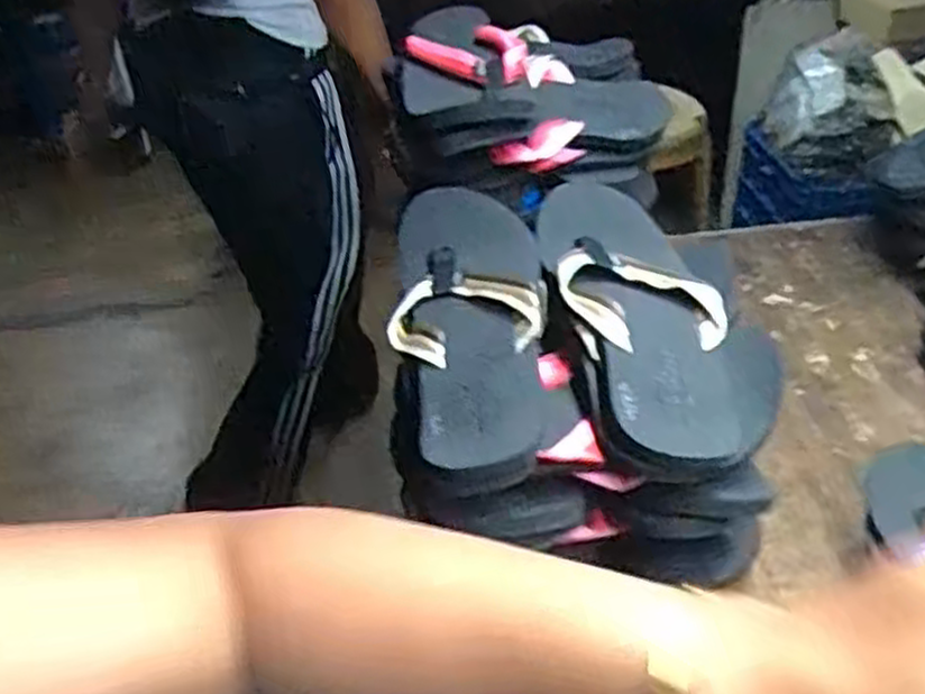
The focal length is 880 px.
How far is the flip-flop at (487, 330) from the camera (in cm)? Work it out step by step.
Edges: (447, 187), (483, 468)
Physical span ≈ 18.5 cm
Apparent span = √((483 - 447)² + (468 - 187)²) = 283 px
Distance = focal length × physical span / apparent span = 880 × 18.5 / 283 = 57.5 cm
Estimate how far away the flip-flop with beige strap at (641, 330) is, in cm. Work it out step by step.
Edges: (594, 180), (687, 480)
Physical span ≈ 20.5 cm
Apparent span = √((687 - 594)² + (480 - 180)²) = 314 px
Distance = focal length × physical span / apparent span = 880 × 20.5 / 314 = 57.5 cm
